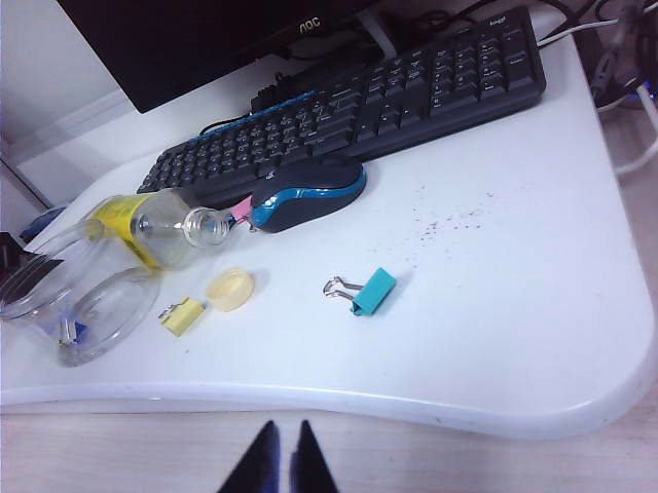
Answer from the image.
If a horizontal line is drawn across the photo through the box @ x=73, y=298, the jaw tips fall below it.
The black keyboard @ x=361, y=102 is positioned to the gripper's right.
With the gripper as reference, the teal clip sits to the right.
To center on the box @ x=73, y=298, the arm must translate left.
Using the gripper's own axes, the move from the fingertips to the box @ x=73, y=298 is 0.180 metres to the left, 0.125 metres down and 0.198 metres forward.
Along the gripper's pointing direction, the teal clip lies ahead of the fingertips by 0.135 metres.
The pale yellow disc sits 0.232 metres from the gripper's fingertips.
